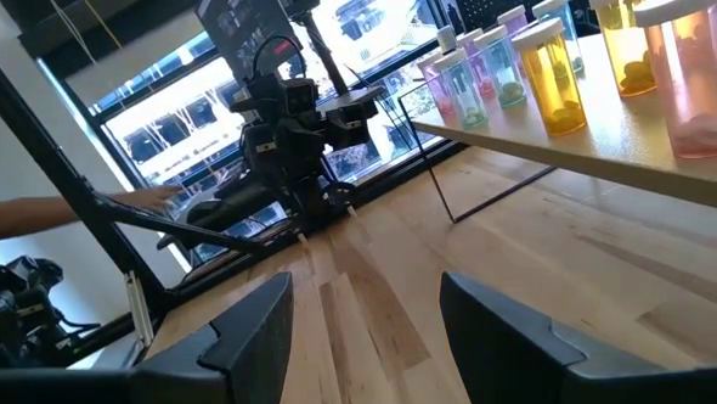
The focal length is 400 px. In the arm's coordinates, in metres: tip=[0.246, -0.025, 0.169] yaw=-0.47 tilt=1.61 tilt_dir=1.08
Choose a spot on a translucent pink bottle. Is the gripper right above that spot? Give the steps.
Translucent pink bottle: at (677, 22)
Spot straight below the gripper: below the image
Offset right in the image ≈ 0.134 m
Offset up in the image ≈ 0.058 m
Image right, in the arm's axes = (cos(yaw), sin(yaw)) = (cos(-0.47), sin(-0.47)) = (0.892, -0.453)
Image up, in the arm's axes = (-sin(yaw), cos(yaw)) = (0.453, 0.892)
Move = offset right * image right + offset up * image up = 0.134 * (0.892, -0.453) + 0.058 * (0.453, 0.892) = (0.146, -0.009) m
Target = tip + move = (0.246, -0.025) + (0.146, -0.009) = (0.392, -0.034) m
Distance to move = sqrt(0.146^2 + (-0.009)^2) = 0.146 m
Lined up (within 0.02 m)? 0.146 >= 0.02, so no
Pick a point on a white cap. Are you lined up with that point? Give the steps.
White cap: at (537, 35)
Spot straight below the gripper: below the image
Offset right in the image ≈ 0.125 m
Offset up in the image ≈ 0.136 m
Image right, in the arm's axes = (cos(yaw), sin(yaw)) = (cos(-0.47), sin(-0.47)) = (0.892, -0.453)
Image up, in the arm's axes = (-sin(yaw), cos(yaw)) = (0.453, 0.892)
Move = offset right * image right + offset up * image up = 0.125 * (0.892, -0.453) + 0.136 * (0.453, 0.892) = (0.173, 0.065) m
Target = tip + move = (0.246, -0.025) + (0.173, 0.065) = (0.419, 0.040) m
Distance to move = sqrt(0.173^2 + 0.065^2) = 0.185 m
Lined up (within 0.02 m)? 0.185 >= 0.02, so no
